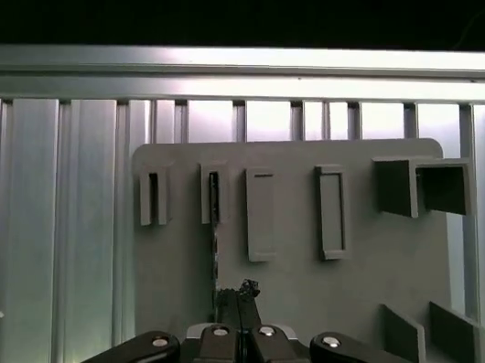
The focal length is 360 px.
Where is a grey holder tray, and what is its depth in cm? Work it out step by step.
Pixel: (335, 223)
Endpoints: (136, 255), (447, 250)
Span in pixels = sqrt((447 - 136)**2 + (255 - 250)**2) = 311 px
Real span ~ 20.6 cm
Depth = focal length * real span / span in pixels = 360 * 20.6 / 311 = 23.8 cm
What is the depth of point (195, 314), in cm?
23.4
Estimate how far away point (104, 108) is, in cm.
24.4
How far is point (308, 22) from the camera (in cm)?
97.1
